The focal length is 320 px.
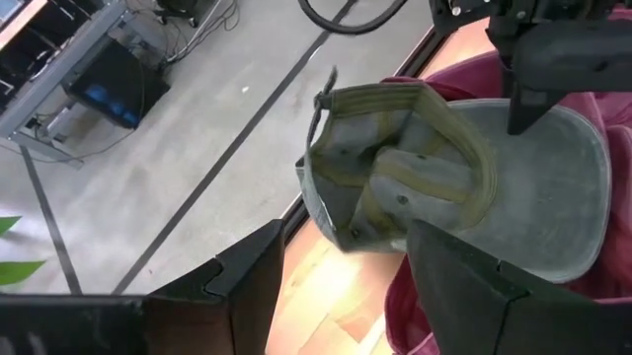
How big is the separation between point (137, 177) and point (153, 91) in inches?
27.24

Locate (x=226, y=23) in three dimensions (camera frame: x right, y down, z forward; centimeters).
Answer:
(-73.9, -126.2, 254.7)

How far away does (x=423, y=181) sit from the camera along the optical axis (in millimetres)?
325

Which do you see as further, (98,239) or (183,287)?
(98,239)

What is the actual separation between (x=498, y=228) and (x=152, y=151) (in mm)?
2313

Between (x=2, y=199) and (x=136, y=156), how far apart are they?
153.9cm

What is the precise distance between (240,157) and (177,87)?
1.06 m

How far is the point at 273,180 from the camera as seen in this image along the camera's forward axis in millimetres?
1616

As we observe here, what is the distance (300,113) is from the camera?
1.75 metres

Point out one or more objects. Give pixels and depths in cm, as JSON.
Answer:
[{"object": "grey-green hat", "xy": [445, 162], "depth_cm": 32.9}]

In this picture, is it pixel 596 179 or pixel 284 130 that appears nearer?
pixel 596 179

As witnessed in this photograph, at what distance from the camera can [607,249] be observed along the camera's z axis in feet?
0.77

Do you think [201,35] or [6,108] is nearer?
[6,108]

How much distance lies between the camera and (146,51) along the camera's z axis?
2.43 metres

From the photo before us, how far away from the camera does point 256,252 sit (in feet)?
0.25

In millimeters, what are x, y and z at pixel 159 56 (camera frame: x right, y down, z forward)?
(-1258, -978, 2505)

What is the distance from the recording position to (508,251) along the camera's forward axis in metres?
0.25

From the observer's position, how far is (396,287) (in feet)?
1.02
